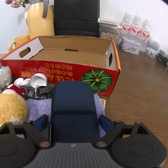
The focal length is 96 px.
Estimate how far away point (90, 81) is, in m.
0.189
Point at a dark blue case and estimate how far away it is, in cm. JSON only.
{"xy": [73, 103], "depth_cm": 14.5}
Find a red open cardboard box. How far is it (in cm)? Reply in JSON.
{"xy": [60, 72], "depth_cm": 19.3}
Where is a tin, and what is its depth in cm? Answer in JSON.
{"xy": [130, 46], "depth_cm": 39.0}
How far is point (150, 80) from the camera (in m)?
0.255
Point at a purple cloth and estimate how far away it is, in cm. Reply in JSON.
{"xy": [37, 105], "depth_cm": 16.2}
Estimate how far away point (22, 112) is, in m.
0.127
